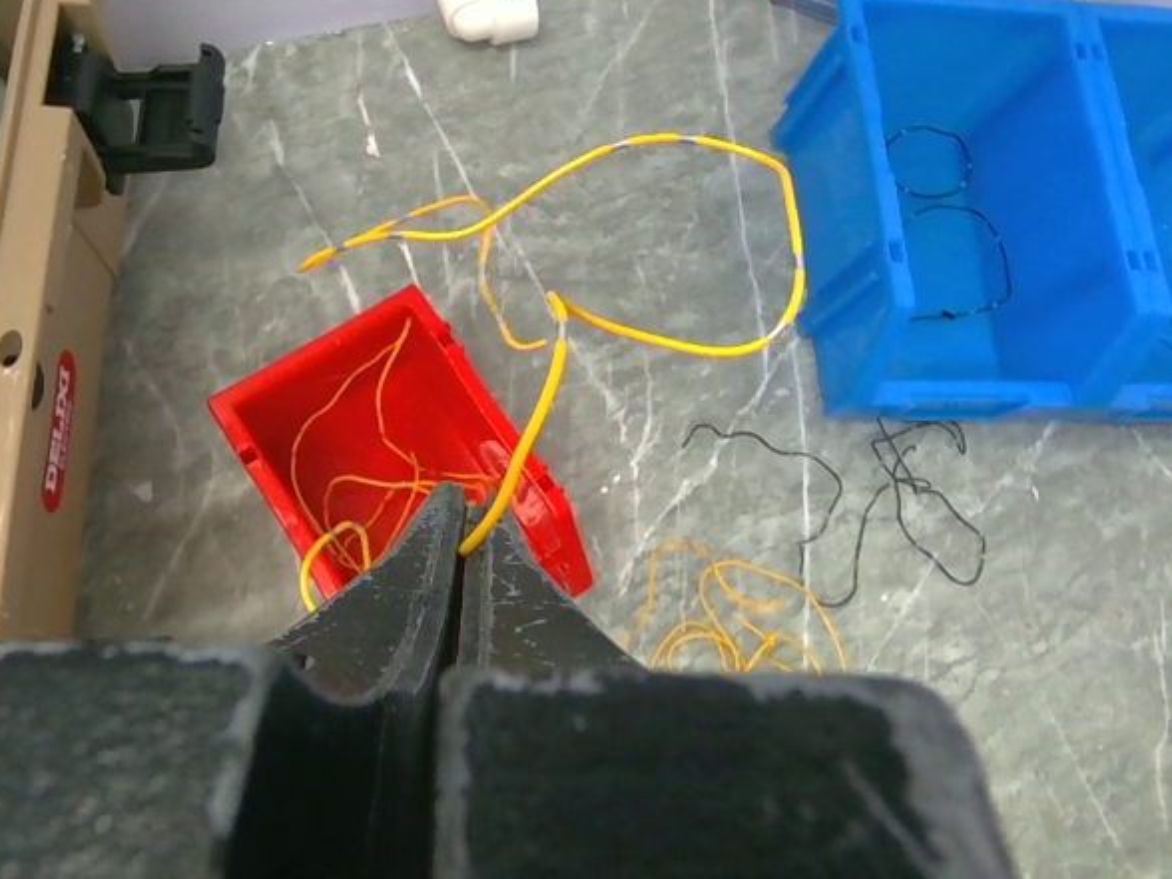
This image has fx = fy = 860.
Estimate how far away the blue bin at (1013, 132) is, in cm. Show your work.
Physical size ≈ 24.7 cm
Edge pixels: (1064, 0), (1064, 415)
Size in the image = 415 - 0 = 415 px
Depth = focal length × physical size / size in the image = 860 × 24.7 / 415 = 51.2 cm
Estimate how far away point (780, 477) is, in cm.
52.2
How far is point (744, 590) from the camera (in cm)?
50.0
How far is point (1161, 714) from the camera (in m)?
0.512
